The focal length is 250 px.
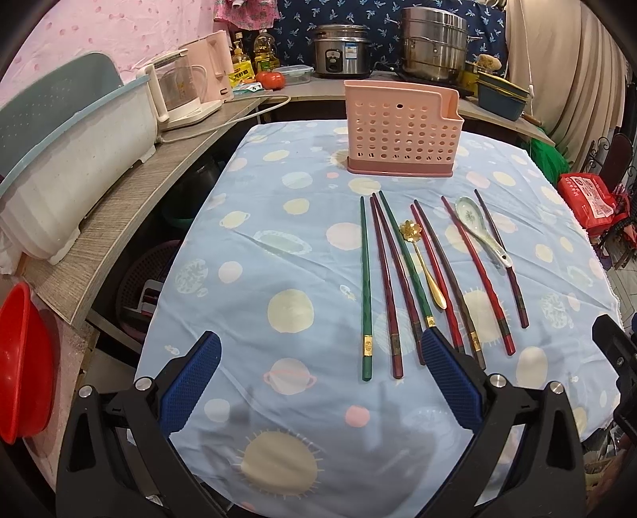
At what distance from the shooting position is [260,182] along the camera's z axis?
37.8 cm

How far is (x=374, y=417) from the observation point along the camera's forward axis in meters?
0.161

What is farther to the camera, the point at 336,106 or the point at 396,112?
the point at 336,106

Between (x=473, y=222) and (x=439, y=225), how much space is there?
2.08 inches

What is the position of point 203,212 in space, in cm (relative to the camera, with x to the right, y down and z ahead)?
(-18.1, -7.1, 35.0)

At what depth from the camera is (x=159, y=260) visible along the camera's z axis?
57.7cm

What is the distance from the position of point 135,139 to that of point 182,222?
303mm

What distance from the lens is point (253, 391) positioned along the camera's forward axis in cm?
18.1

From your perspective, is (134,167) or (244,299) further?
(134,167)

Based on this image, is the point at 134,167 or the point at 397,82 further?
the point at 134,167

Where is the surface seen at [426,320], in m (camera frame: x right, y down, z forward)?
(0.101, 0.058, 0.209)

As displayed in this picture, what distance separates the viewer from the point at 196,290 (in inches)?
9.97

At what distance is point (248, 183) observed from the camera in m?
0.382

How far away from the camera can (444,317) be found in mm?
211

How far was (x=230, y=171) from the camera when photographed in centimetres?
41.9

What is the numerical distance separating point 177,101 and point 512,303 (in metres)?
0.777

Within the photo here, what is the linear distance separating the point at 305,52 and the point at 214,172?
0.925 meters

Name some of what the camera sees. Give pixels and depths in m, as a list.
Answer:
- tabletop [255, 222]: 0.314 m
- green chopstick [365, 287]: 0.239 m
- red chopstick [438, 274]: 0.240 m
- dark purple chopstick [515, 289]: 0.214 m
- pink perforated utensil holder [402, 127]: 0.304 m
- white ceramic spoon [480, 228]: 0.272 m
